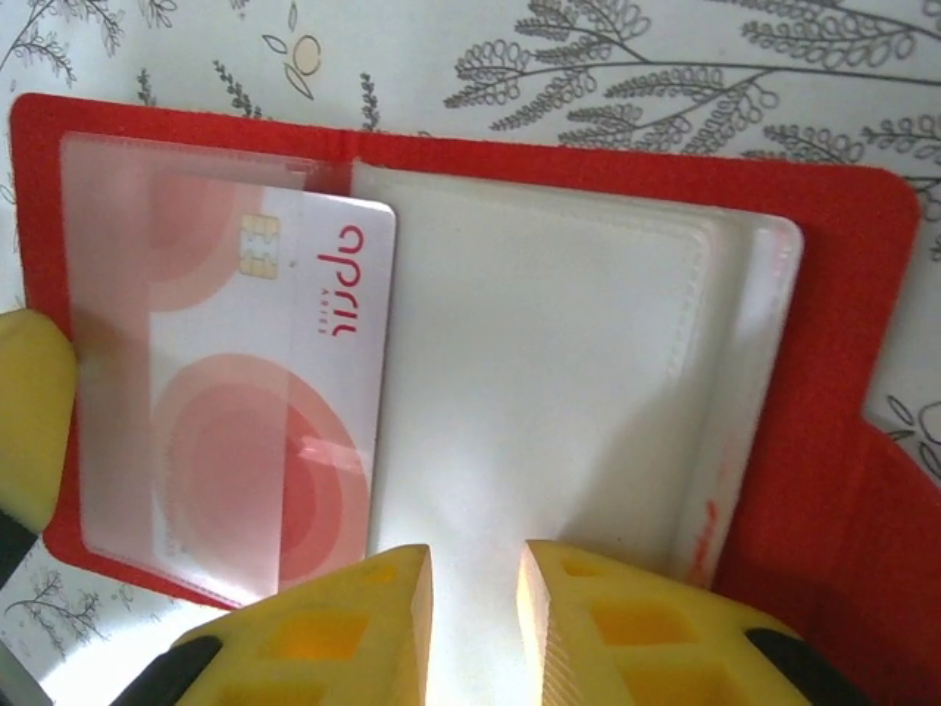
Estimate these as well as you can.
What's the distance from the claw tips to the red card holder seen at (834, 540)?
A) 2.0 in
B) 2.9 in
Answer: A
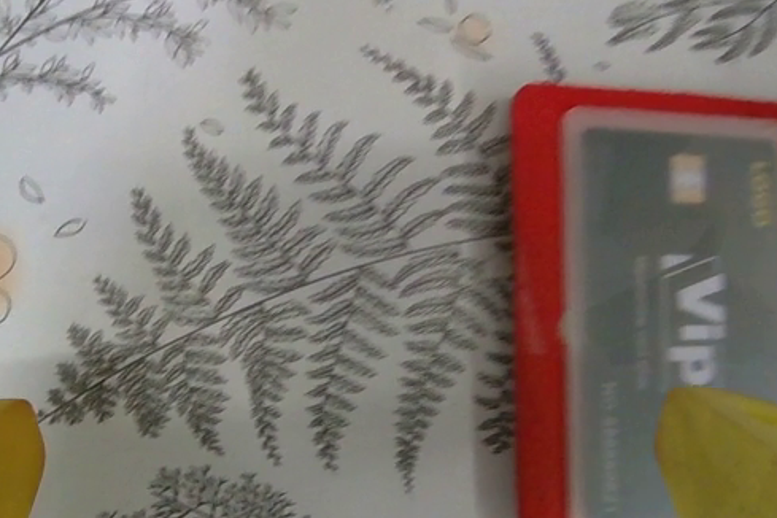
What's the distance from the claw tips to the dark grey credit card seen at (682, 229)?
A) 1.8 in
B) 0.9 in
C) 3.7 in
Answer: C
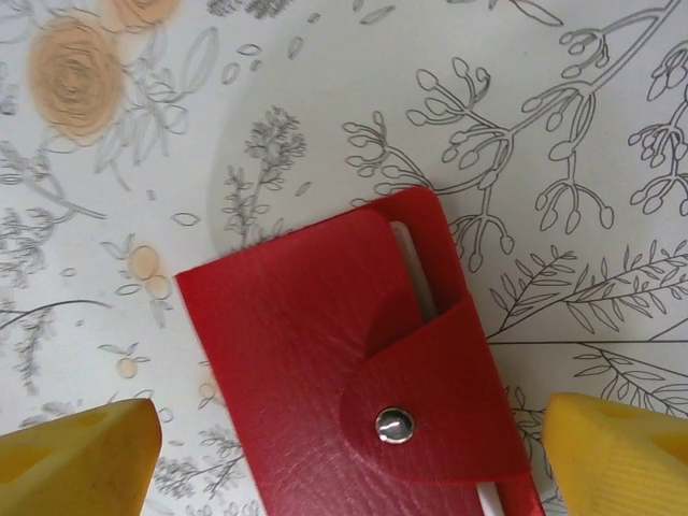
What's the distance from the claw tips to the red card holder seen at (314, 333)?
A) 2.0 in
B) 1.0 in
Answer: B
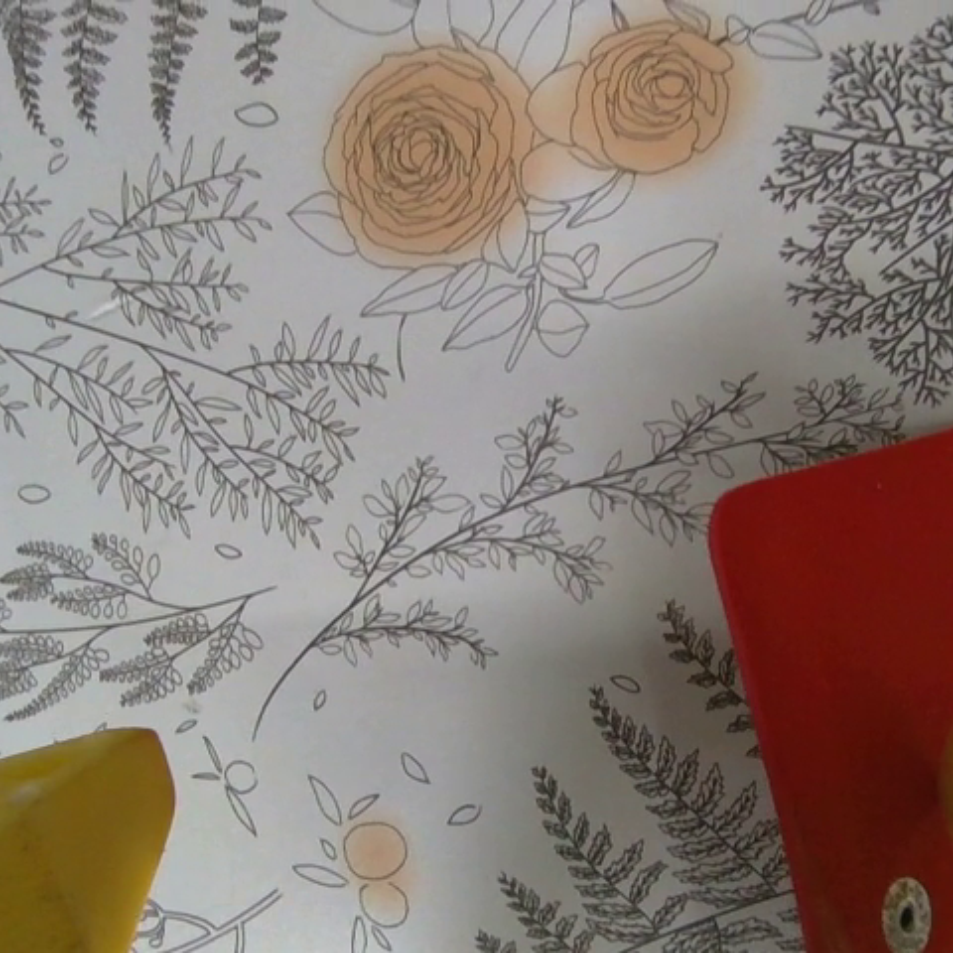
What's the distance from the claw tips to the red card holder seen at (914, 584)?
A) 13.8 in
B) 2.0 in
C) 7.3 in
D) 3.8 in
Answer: B
